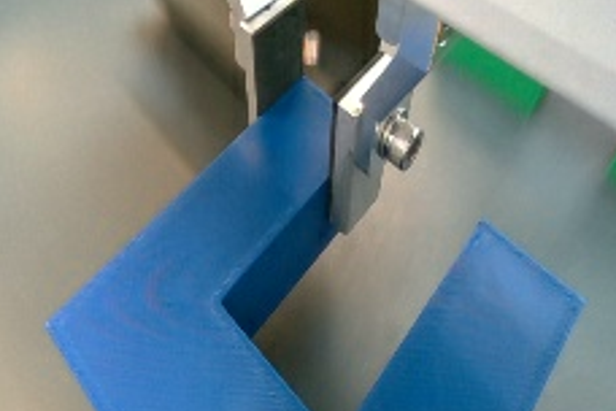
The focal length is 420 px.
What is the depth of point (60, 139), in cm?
21.9
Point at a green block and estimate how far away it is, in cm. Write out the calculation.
Position in the image: (522, 93)
Endpoints: (447, 43), (537, 102)
Size in pixels = sqrt((537 - 447)^2 + (102 - 43)^2) = 108 px
Actual size: about 5.5 cm
Depth = focal length * actual size / size in pixels = 420 * 5.5 / 108 = 21.4 cm
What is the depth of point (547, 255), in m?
0.185
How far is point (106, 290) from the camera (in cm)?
12.0
